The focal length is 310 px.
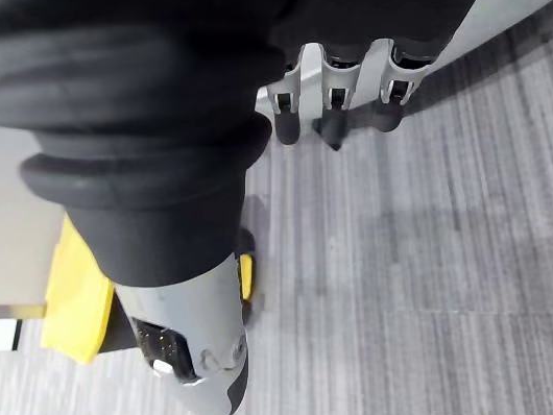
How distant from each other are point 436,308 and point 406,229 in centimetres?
15.8

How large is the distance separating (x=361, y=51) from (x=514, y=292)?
22.30 inches

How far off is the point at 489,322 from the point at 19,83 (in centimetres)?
63.8

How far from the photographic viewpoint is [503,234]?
1.709ft

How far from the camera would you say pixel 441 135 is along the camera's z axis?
63.2cm

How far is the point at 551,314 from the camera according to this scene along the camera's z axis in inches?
17.93

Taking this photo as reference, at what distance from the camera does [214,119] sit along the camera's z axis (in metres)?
0.05

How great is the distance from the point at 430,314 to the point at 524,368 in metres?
0.15

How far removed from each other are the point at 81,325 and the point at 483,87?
913 mm

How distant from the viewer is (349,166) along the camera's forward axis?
783 millimetres

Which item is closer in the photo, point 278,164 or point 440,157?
point 440,157

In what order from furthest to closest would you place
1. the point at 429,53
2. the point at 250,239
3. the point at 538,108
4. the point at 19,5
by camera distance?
the point at 250,239 > the point at 538,108 > the point at 429,53 > the point at 19,5

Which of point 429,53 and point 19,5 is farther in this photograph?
point 429,53

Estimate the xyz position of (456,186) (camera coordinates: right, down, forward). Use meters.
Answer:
(0.345, -0.042, 0.590)

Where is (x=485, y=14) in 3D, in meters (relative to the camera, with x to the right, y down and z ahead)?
(0.260, -0.241, 0.379)

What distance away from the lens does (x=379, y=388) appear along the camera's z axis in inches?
23.93

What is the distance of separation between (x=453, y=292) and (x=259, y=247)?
538 millimetres

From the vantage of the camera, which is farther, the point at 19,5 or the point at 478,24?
the point at 478,24

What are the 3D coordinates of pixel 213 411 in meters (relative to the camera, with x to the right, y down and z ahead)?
(-0.018, 0.058, 0.092)

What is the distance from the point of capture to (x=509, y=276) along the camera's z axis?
503mm

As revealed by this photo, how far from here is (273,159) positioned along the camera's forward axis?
99.6 cm

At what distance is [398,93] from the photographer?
132 millimetres

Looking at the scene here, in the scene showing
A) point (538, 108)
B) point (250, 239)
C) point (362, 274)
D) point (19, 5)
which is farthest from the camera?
point (250, 239)
